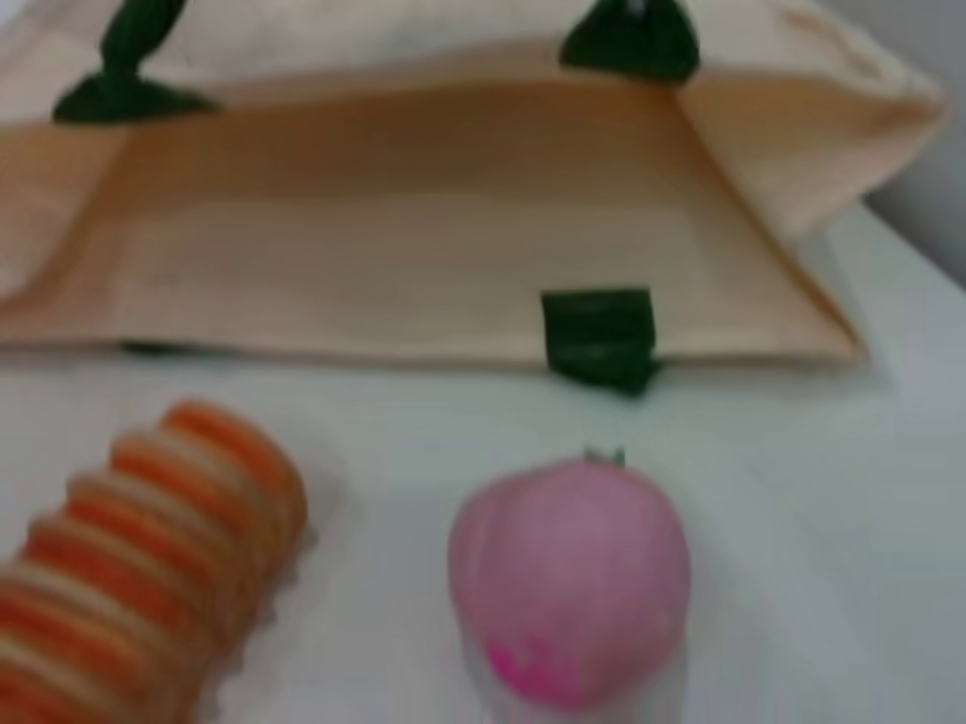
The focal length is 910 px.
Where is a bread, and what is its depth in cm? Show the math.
Location: (136, 557)
Opposite edges: (37, 519), (238, 643)
Size in the image = sqrt((238 - 37)^2 + (643 - 519)^2) = 236 px
Actual size ≈ 5.8 cm
Distance from the camera = focal length * actual size / size in the image = 910 * 5.8 / 236 = 22.4 cm
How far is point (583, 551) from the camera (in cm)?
19.7
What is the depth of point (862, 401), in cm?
30.4
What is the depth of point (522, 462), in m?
0.284
